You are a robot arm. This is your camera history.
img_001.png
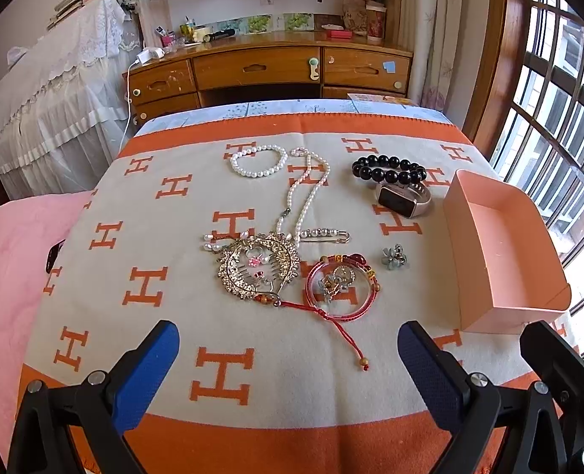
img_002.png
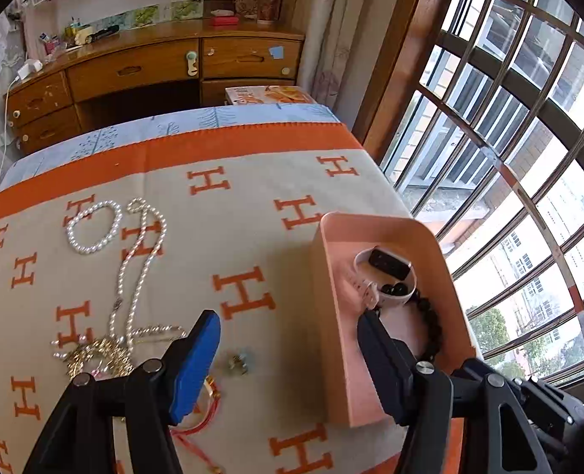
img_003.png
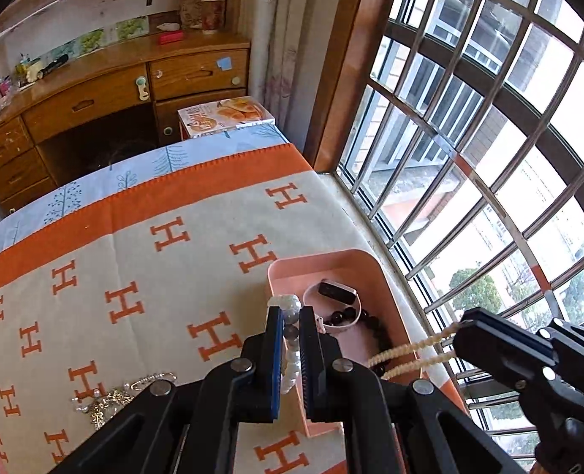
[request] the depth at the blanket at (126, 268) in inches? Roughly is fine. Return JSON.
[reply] {"value_in": 11}
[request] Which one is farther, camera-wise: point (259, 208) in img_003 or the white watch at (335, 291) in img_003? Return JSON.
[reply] {"value": "point (259, 208) in img_003"}
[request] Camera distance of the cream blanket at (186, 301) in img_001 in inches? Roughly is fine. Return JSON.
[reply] {"value_in": 8}
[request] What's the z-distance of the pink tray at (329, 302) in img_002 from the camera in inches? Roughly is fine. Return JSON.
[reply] {"value_in": 8}
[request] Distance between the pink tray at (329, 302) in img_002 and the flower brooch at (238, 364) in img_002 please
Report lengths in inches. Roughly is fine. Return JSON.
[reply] {"value_in": 3}
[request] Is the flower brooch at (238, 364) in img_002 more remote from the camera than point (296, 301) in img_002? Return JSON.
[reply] {"value": false}
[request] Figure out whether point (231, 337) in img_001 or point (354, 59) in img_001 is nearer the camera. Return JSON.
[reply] {"value": "point (231, 337) in img_001"}
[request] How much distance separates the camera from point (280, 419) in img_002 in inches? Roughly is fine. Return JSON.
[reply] {"value_in": 6}
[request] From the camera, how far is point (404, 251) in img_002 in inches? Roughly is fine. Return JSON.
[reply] {"value_in": 11}
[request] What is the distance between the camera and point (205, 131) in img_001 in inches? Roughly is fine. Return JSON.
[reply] {"value_in": 16}
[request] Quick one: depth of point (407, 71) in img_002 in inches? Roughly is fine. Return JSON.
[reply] {"value_in": 23}
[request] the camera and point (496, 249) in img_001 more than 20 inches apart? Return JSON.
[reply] {"value": false}
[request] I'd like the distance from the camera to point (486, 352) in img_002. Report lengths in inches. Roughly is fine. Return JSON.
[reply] {"value_in": 18}
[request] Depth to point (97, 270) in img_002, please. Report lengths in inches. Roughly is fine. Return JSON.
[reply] {"value_in": 8}
